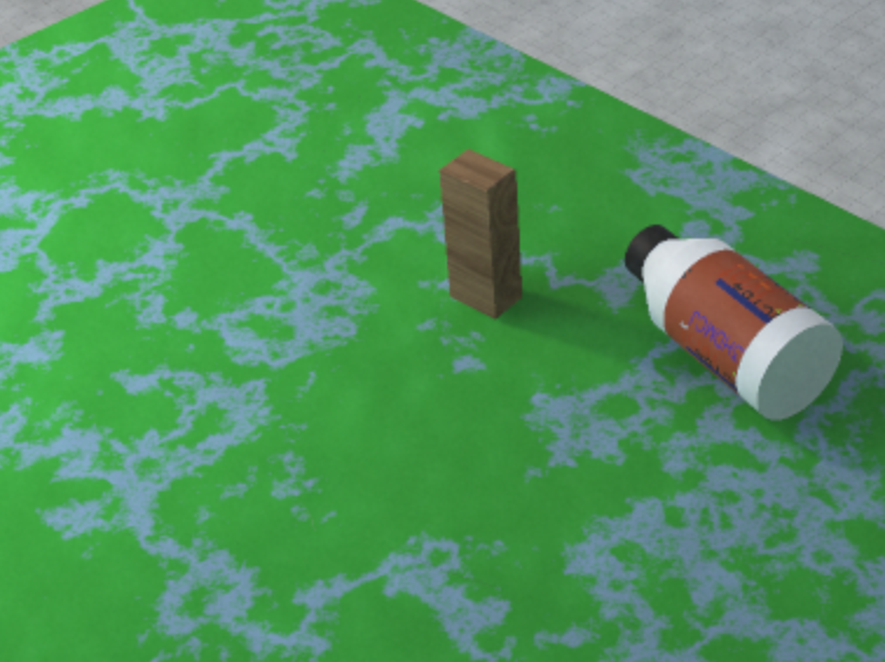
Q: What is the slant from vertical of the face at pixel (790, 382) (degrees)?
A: 0
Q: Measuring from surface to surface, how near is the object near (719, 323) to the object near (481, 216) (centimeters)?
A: 5.4
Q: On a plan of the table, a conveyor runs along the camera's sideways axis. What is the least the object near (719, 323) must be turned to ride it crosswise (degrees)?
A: 29
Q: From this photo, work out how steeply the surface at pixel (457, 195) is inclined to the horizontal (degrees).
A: 90
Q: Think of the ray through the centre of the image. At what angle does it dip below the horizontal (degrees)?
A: 41
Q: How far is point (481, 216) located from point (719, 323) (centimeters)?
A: 13.2
